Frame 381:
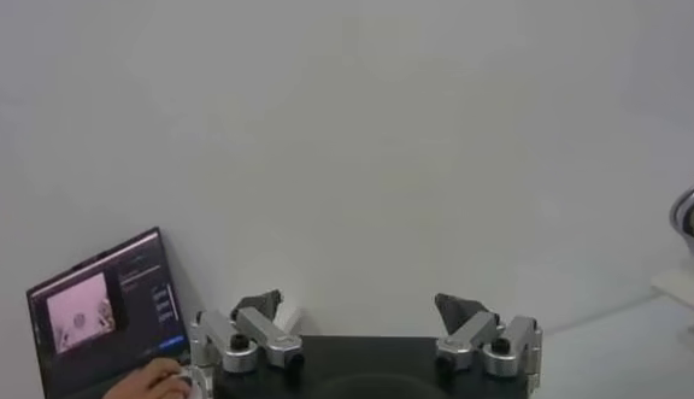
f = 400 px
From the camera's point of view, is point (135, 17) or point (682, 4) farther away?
point (135, 17)
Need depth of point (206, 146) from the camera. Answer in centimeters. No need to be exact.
73 cm
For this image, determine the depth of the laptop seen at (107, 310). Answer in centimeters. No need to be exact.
77 cm
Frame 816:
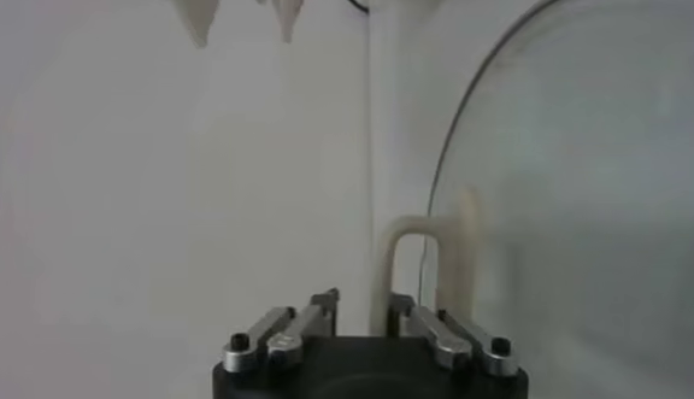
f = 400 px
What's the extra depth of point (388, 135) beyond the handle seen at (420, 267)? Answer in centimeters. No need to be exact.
9 cm
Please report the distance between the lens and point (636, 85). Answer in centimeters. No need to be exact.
16 cm
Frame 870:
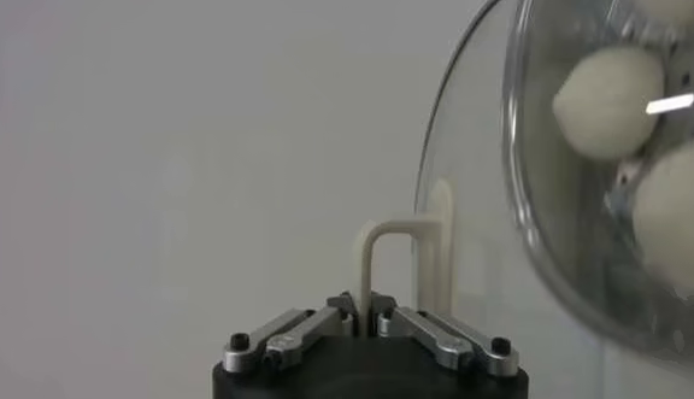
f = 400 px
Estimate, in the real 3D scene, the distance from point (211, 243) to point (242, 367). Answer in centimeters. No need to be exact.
39 cm
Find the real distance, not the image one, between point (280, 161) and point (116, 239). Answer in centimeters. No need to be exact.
23 cm
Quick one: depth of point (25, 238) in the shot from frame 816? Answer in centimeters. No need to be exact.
53 cm
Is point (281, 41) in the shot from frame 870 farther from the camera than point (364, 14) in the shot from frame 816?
no
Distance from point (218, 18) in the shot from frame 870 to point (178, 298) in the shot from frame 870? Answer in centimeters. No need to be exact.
36 cm
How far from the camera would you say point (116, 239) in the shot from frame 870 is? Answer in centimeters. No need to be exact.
51 cm
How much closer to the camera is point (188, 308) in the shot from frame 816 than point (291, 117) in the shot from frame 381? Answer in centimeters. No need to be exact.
13 cm
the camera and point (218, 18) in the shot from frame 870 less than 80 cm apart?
yes
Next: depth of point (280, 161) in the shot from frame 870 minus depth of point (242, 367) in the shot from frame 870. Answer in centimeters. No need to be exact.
37 cm
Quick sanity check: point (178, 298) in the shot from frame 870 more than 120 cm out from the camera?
no
